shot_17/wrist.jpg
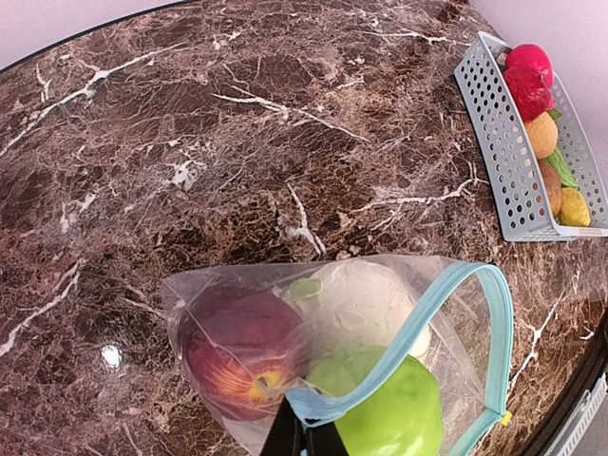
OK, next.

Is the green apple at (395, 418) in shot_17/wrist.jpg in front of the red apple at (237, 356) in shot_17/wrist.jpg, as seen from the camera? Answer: yes
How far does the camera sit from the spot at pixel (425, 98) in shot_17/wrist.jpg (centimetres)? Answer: roughly 38.0 cm
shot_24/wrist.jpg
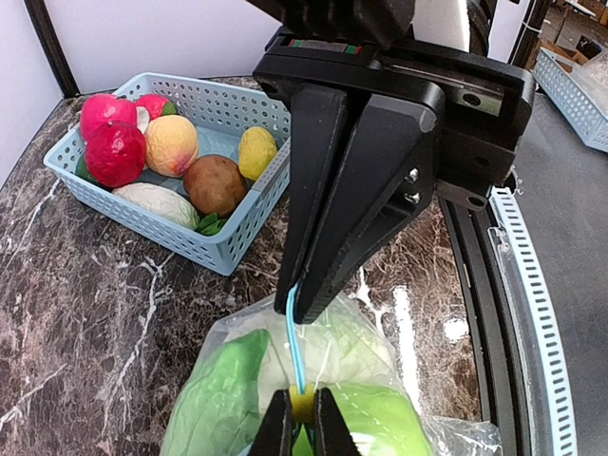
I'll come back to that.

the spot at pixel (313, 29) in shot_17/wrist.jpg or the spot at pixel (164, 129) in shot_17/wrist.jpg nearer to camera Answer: the spot at pixel (164, 129) in shot_17/wrist.jpg
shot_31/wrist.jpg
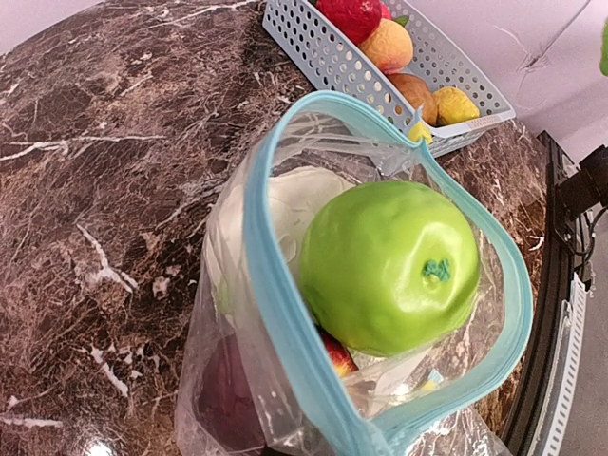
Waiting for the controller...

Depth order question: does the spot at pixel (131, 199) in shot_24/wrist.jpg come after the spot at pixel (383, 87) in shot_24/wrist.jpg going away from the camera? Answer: yes
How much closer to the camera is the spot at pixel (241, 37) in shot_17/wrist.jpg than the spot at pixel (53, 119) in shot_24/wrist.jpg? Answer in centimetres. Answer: 17.6 cm
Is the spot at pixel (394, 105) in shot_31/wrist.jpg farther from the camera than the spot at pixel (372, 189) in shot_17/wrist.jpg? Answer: no
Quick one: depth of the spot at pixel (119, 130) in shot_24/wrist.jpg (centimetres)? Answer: roughly 29.9 cm
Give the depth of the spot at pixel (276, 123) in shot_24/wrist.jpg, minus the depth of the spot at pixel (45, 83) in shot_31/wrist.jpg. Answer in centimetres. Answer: 14.9 cm
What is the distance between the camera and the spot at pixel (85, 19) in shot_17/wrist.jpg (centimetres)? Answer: roughly 29.6 cm
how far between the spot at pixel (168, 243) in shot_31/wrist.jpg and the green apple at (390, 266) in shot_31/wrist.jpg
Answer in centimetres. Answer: roughly 17.3 cm
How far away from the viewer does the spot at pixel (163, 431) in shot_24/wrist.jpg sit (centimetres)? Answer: roughly 24.0 cm
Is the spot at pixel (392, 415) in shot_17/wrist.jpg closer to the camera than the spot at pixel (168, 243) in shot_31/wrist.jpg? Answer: yes
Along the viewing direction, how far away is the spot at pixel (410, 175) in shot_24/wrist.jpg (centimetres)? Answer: roughly 10.7 cm
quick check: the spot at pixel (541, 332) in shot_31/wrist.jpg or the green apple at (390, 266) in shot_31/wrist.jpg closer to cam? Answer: the green apple at (390, 266) in shot_31/wrist.jpg
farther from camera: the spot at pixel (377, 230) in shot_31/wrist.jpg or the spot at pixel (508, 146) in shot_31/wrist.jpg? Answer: the spot at pixel (508, 146) in shot_31/wrist.jpg
